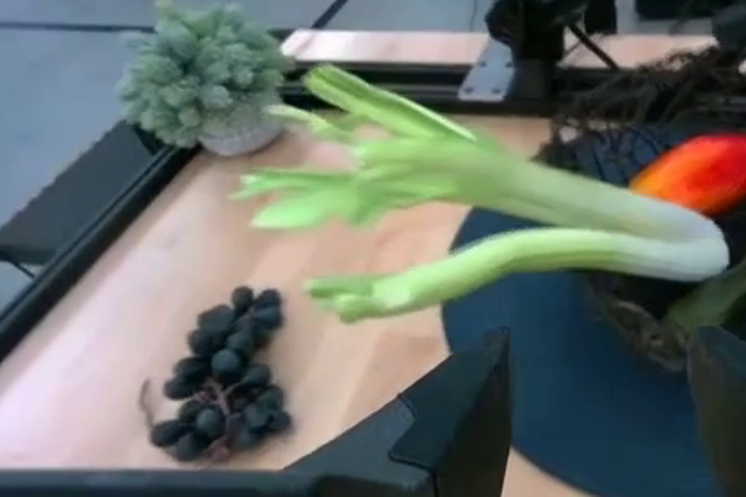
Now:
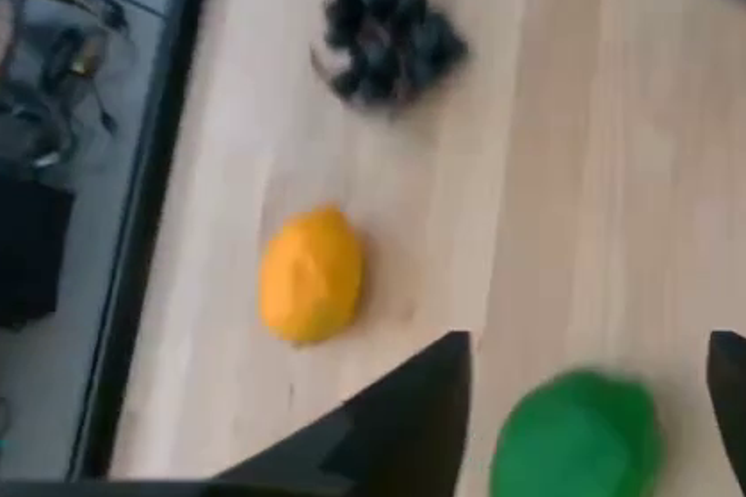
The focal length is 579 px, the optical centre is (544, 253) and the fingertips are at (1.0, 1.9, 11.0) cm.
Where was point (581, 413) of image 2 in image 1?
out of view
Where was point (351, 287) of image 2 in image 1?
out of view
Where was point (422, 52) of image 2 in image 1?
[249, 425]
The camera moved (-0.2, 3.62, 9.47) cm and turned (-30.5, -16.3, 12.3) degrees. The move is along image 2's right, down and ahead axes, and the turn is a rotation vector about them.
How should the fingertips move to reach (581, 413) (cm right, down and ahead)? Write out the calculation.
Same point in image 1: out of view, so can't triangulate
Depth ≈ 21.9 cm
Right of the camera = (x - centre x) * depth / focal length = (581 - 544) * 21.9 / 579 = 1.4 cm
Down from the camera = (y - centre y) * depth / focal length = (413 - 253) * 21.9 / 579 = 6.1 cm
Offset = (right, down, depth) - fingertips = (1.4, 6.1, 21.9) - (1.0, 1.9, 11.0) = (0.4, 4.2, 10.9) cm
Would the fingertips close on that exact spot? no
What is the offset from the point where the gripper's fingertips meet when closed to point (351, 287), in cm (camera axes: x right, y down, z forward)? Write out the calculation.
Same point in image 1: out of view, so can't triangulate
Depth ≈ 32.3 cm
Right of the camera = (x - centre x) * depth / focal length = (351 - 544) * 32.3 / 579 = -10.8 cm
Down from the camera = (y - centre y) * depth / focal length = (287 - 253) * 32.3 / 579 = 1.9 cm
Offset = (right, down, depth) - fingertips = (-10.8, 1.9, 32.3) - (1.0, 1.9, 11.0) = (-11.8, 0.0, 21.3) cm
Would the fingertips close on that exact spot? no
